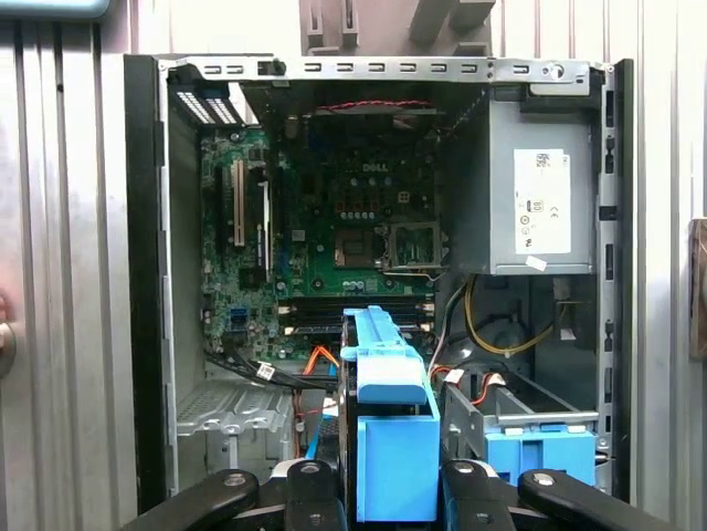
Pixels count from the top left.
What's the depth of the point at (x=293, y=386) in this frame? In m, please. The estimated depth of the point at (x=293, y=386) from the camera is 0.406 m.
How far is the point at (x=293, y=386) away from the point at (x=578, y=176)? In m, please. The estimated distance from the point at (x=578, y=176) to the point at (x=293, y=386) is 0.297 m.
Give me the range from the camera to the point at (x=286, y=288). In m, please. The scene depth at the point at (x=286, y=288) is 0.460 m.
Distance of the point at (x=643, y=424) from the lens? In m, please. Judging by eye, the point at (x=643, y=424) is 0.503 m from the camera.
